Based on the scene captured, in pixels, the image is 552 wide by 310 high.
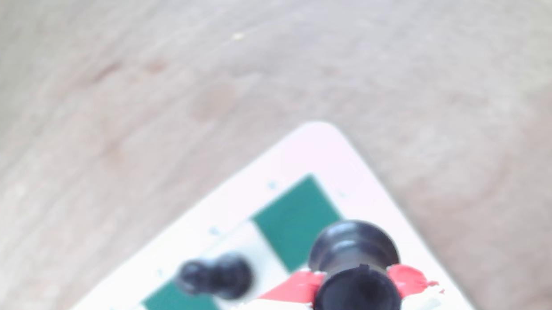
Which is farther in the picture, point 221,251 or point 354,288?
point 221,251

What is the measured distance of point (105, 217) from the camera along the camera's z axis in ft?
0.972

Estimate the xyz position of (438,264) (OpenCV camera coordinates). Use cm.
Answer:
(7.6, 5.2, 24.7)

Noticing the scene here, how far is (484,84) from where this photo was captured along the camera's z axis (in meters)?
0.260

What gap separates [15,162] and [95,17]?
0.109 metres

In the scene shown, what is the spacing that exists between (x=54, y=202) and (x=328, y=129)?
17.2 cm

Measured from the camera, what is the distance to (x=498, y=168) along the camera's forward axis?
9.82 inches

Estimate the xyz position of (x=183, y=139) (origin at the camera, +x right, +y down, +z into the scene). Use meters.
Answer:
(-0.050, -0.009, 0.294)

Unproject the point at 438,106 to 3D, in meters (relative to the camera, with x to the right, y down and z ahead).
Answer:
(0.080, -0.025, 0.263)

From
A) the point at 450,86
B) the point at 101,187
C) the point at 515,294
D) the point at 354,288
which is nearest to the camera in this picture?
the point at 354,288

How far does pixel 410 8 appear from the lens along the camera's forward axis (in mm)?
279

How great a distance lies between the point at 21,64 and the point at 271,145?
0.201 meters

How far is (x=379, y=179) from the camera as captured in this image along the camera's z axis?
0.263 m

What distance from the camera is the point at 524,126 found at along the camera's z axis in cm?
25.1

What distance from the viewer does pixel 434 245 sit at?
25.0cm

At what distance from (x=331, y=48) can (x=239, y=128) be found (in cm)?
6.4

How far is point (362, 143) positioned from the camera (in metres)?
0.269

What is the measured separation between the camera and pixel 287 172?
0.900 feet

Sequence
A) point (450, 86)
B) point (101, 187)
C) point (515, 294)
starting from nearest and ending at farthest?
1. point (515, 294)
2. point (450, 86)
3. point (101, 187)

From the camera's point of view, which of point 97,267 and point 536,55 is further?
point 97,267

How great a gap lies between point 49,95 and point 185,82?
102 millimetres

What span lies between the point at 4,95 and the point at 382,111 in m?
0.260

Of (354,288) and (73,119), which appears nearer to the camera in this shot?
(354,288)
